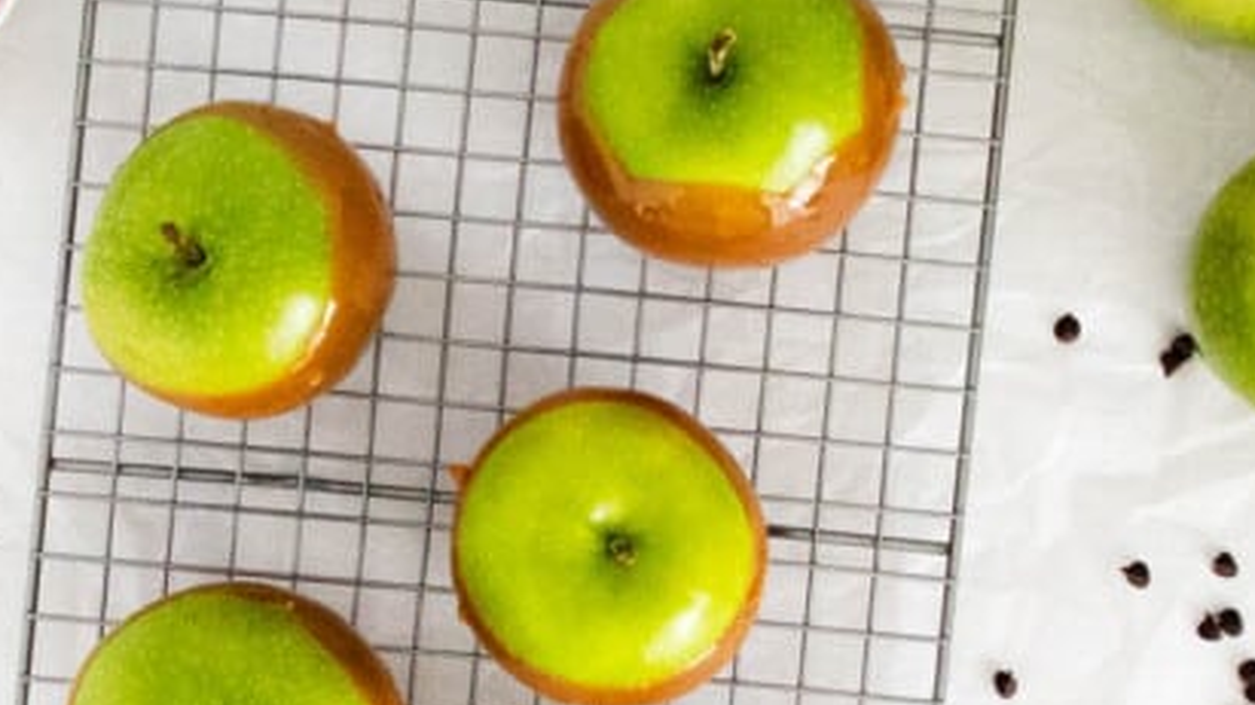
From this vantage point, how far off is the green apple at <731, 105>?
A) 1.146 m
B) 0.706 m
B)
